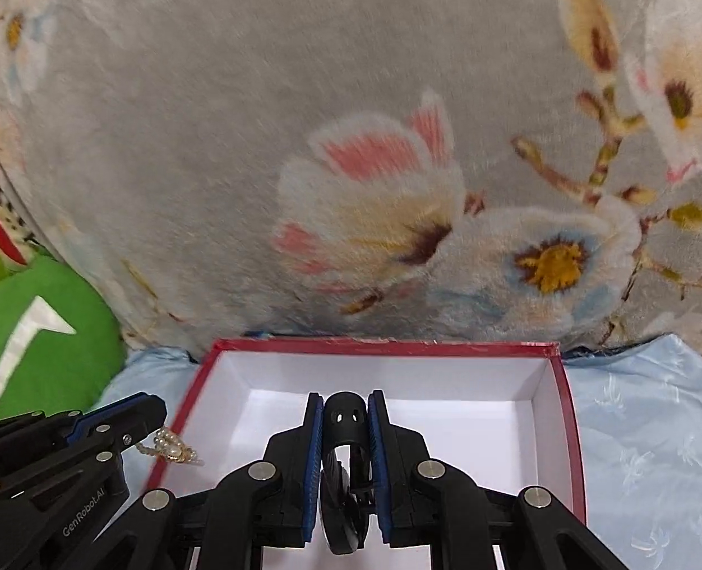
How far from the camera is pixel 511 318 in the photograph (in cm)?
33.3

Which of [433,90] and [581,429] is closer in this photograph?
[433,90]

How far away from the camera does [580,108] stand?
18.2 cm

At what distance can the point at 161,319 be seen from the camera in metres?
0.459

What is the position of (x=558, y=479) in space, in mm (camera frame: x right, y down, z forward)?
(160, 143, 200)

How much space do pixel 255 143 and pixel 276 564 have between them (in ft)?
1.161

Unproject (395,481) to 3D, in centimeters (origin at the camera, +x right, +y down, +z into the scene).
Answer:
(1.0, 4.4, 6.8)

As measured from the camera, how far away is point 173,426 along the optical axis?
26.1 centimetres

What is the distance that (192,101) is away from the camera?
232 millimetres

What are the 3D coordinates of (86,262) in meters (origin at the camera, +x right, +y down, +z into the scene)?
(-0.400, -0.045, 0.416)

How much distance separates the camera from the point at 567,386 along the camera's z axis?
0.222m

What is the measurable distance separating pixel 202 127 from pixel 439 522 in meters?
0.297

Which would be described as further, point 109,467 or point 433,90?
point 433,90

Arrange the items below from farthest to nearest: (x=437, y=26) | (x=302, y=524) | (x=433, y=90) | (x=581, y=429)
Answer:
(x=581, y=429) > (x=433, y=90) > (x=437, y=26) > (x=302, y=524)

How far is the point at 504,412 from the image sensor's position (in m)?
0.304

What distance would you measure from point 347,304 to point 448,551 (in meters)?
0.324

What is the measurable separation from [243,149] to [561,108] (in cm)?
24.2

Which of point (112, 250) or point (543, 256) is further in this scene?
point (112, 250)

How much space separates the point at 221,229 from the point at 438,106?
0.229 metres

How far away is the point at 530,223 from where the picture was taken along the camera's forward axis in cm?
25.8

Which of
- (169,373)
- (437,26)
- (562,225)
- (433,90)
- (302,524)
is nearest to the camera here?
(302,524)

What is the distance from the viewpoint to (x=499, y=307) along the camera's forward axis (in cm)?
32.9

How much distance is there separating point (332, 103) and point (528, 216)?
0.174 meters
